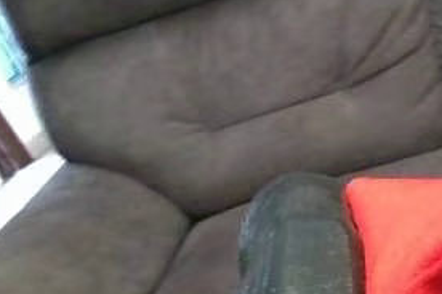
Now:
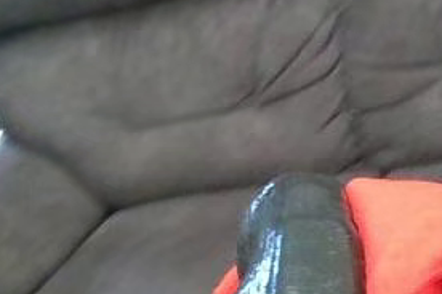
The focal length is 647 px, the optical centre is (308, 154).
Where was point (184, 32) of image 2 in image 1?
[264, 21]
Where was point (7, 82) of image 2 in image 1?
[68, 99]
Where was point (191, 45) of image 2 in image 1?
[272, 33]
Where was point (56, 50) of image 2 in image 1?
[123, 57]
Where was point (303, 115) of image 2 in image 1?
[399, 91]
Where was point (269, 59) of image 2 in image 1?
[358, 38]
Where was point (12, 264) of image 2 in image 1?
[117, 282]
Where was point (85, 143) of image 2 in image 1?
[164, 150]
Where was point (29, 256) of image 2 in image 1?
[132, 272]
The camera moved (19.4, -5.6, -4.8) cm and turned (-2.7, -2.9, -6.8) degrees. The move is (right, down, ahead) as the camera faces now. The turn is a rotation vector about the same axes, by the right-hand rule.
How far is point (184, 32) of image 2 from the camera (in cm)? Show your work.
Match in image 1: (264, 21)
Lens distortion: small
With the camera's turn undone = (264, 21) rotated by (2.7, 2.9, 6.8) degrees = (314, -13)
Disparity in x = 314 - 184 = 130 px
Pixels from centre = 314 - 308 = 6 px
Depth = (focal length · move right - pixels from centre · move ahead) / disparity = (647 · 19.4 - 6 · (-4.8)) / 130 = (12551.8 - (-28.8)) / 130 = 12580.6 / 130 = 96.8 cm
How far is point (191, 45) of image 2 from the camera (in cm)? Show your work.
Match in image 1: (272, 33)
Lens distortion: small
With the camera's turn undone = (272, 33) rotated by (2.7, 2.9, 6.8) degrees = (321, 0)
Disparity in x = 321 - 191 = 130 px
Pixels from centre = 321 - 308 = 13 px
Depth = (focal length · move right - pixels from centre · move ahead) / disparity = (647 · 19.4 - 13 · (-4.8)) / 130 = (12551.8 - (-62.4)) / 130 = 12614.2 / 130 = 97.0 cm
